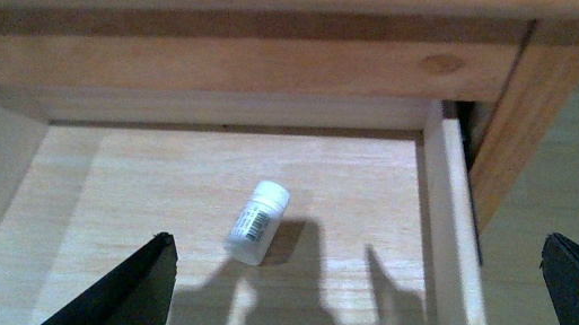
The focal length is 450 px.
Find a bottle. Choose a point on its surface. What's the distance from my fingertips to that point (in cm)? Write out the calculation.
Where the fingertips would meet: pixel (355, 250), depth ≈ 10.0 cm
Bottle: pixel (247, 240), depth ≈ 30.6 cm
Forward = object depth - fingertip depth = 30.6 - 10.0 = 20.6 cm
Right of the fingertips ≈ -5.7 cm
Down from the fingertips ≈ 4.0 cm
Total distance = √(forward² + right² + down²) = √(20.6² + (-5.7)² + 4.0²) = 21.7 cm
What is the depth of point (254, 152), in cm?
37.9
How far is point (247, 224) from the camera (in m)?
0.31
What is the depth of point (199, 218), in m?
0.35
